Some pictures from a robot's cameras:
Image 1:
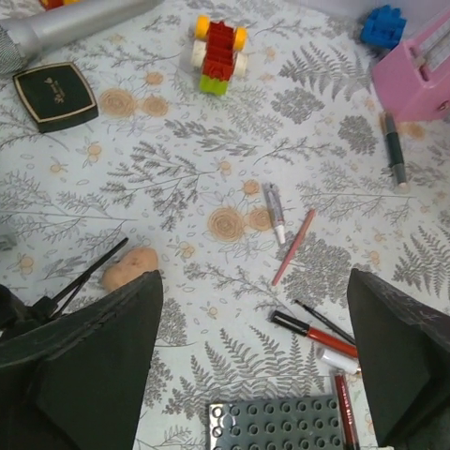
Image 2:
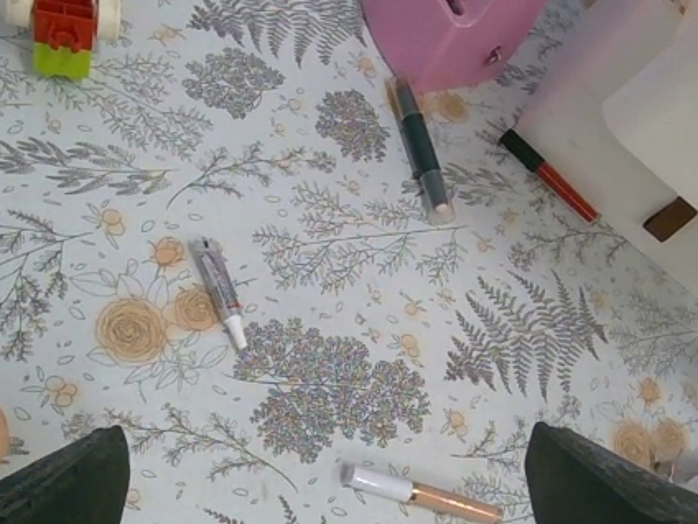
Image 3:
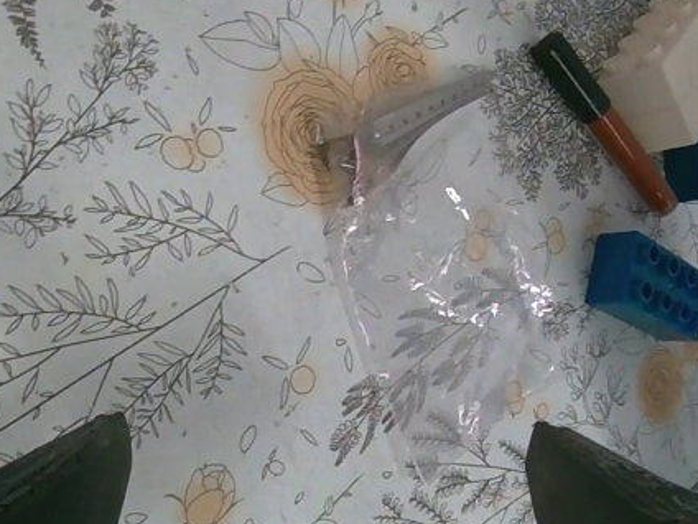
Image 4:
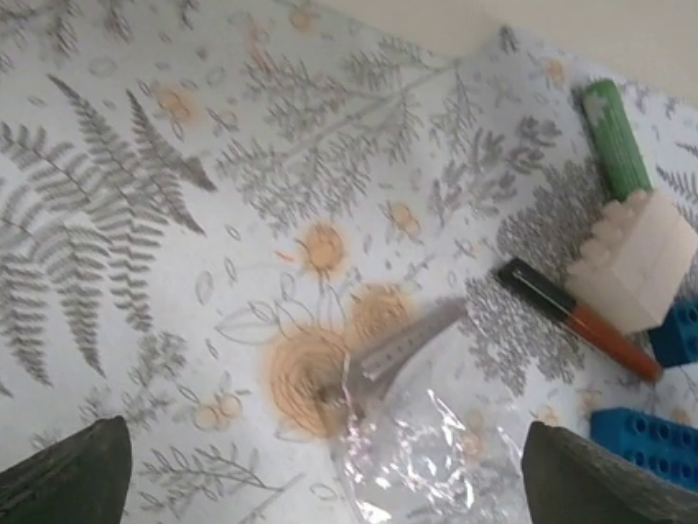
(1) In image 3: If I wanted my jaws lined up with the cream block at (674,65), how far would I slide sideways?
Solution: right 5.4 in
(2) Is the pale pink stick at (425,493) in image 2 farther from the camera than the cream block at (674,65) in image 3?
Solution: yes
